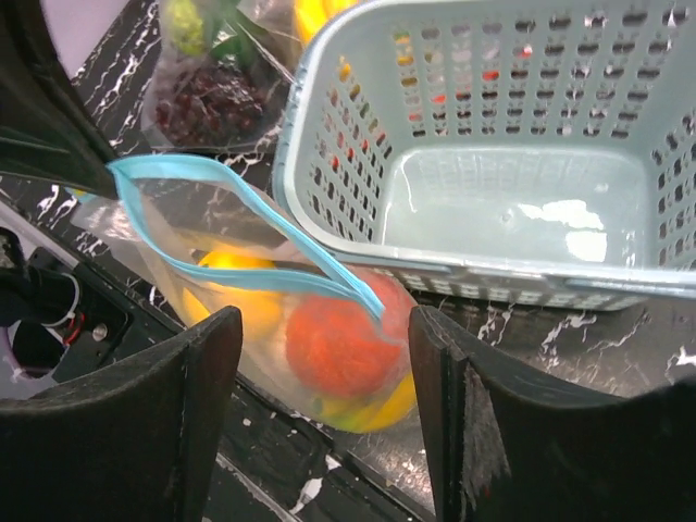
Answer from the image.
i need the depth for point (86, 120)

about 253 millimetres

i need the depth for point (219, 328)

about 123 millimetres

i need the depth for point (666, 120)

about 327 millimetres

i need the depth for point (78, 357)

about 494 millimetres

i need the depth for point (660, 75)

about 304 millimetres

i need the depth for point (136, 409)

about 72 millimetres

